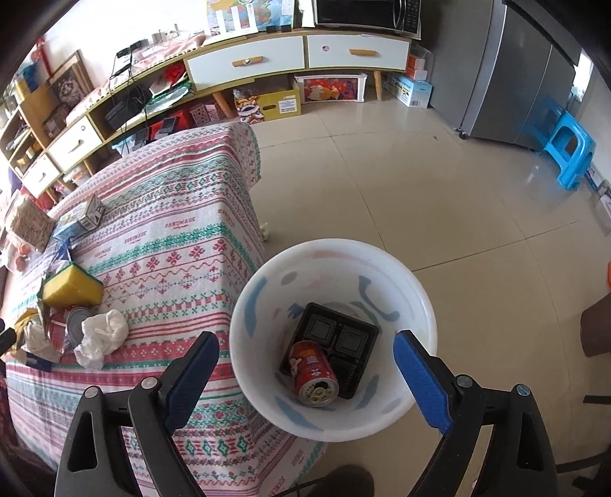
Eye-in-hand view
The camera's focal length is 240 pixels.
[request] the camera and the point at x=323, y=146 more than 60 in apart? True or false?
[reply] False.
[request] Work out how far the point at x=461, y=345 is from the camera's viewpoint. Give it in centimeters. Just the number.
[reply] 46.5
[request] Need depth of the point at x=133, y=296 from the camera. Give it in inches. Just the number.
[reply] 8.2
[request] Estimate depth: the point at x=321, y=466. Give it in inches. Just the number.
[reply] 14.6
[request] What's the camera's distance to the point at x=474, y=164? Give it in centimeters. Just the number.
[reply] 73.7
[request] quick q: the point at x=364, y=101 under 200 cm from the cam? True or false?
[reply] True.
